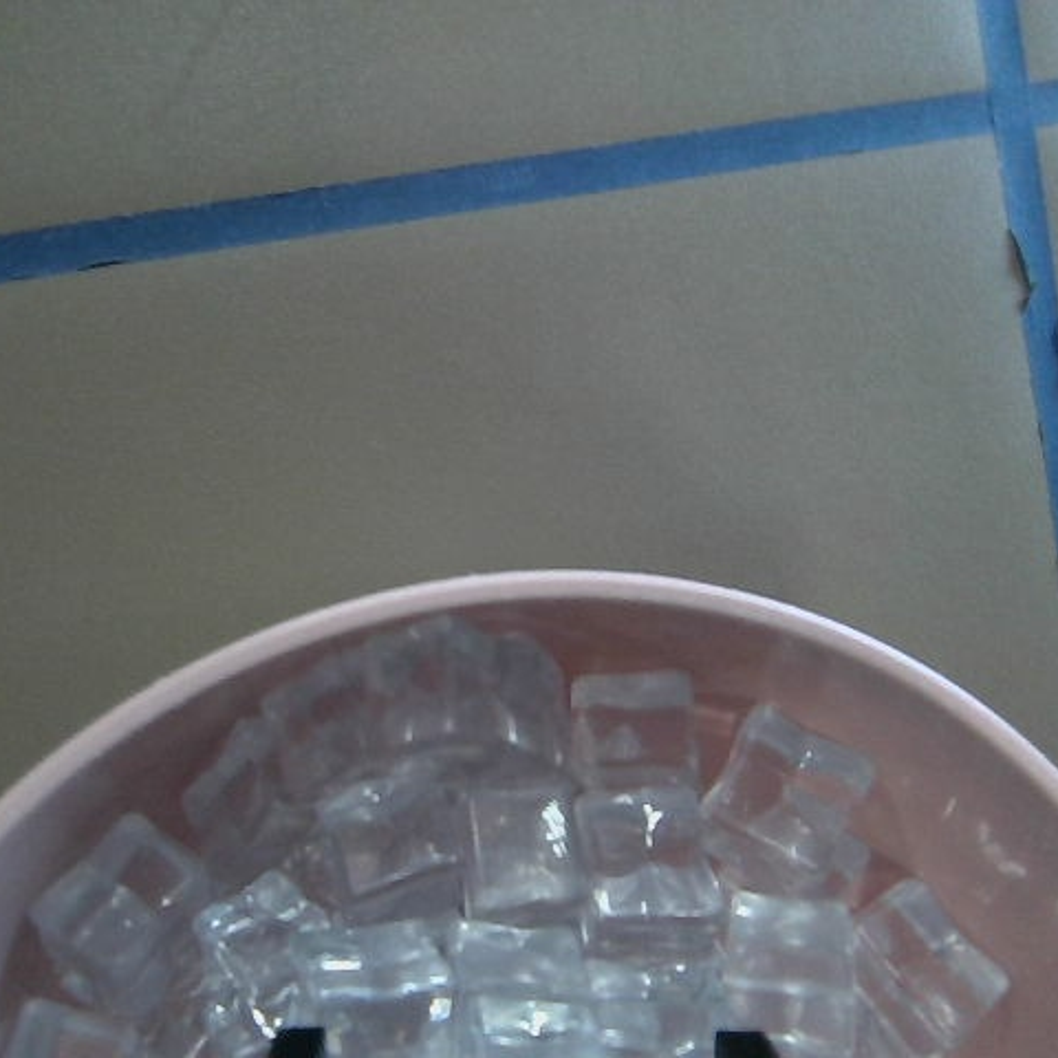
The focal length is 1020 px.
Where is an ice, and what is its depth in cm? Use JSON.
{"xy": [931, 986], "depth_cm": 18.2}
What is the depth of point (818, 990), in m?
0.172
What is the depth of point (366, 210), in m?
0.224
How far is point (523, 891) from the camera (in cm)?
17.5
